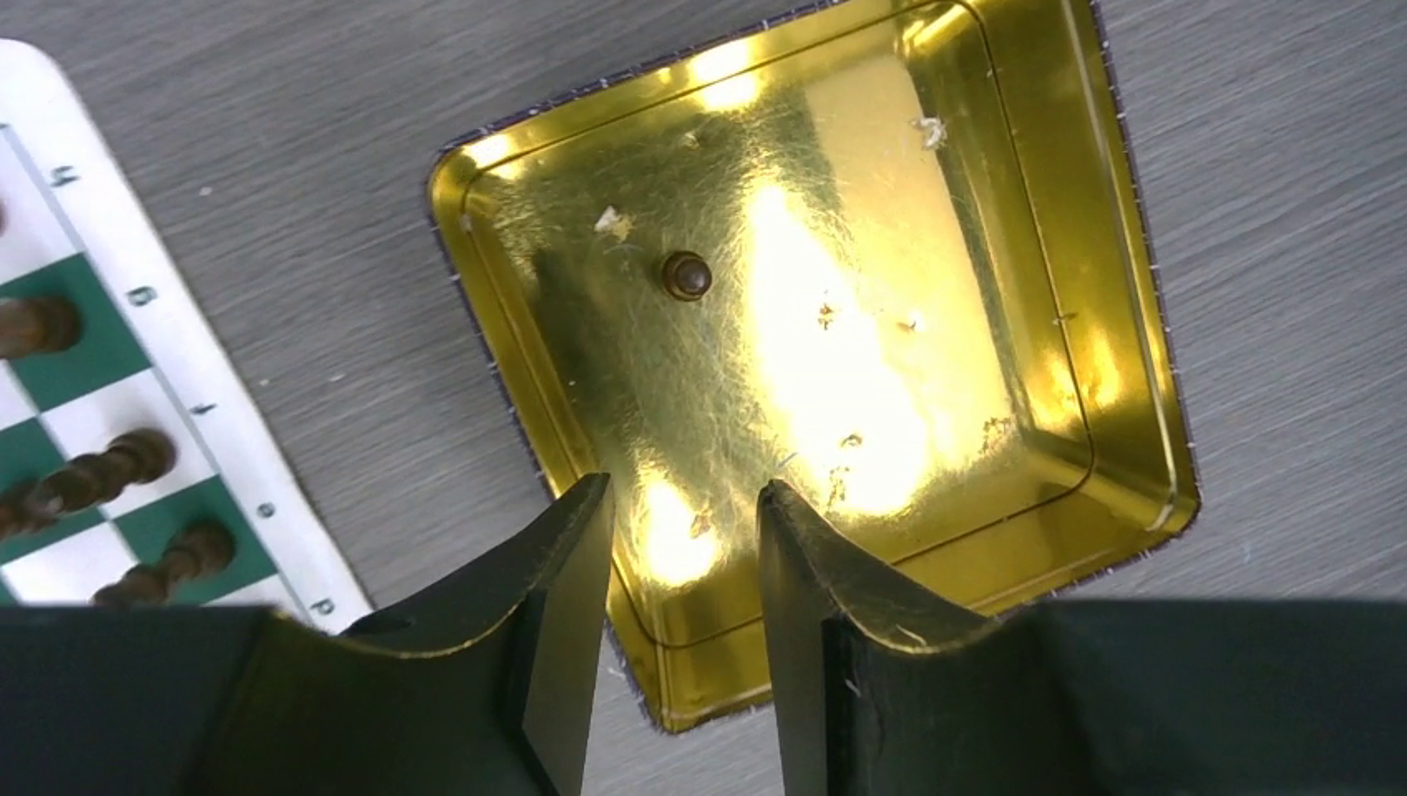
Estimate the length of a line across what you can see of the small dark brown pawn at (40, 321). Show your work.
True size ≈ 1.6 cm
Opposite edges: (40, 297), (40, 352)
Size in the image = 352 − 297 = 55 px
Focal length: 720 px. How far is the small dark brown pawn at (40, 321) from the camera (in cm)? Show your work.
Distance from the camera = focal length × true size ÷ size in the image = 720 × 1.6 ÷ 55 = 20.9 cm
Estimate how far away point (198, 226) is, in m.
0.209
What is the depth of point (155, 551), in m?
0.225
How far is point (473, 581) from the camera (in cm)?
9.0
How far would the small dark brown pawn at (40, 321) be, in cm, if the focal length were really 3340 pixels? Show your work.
Distance from the camera = focal length × true size ÷ size in the image = 3340 × 1.6 ÷ 55 = 97.2 cm
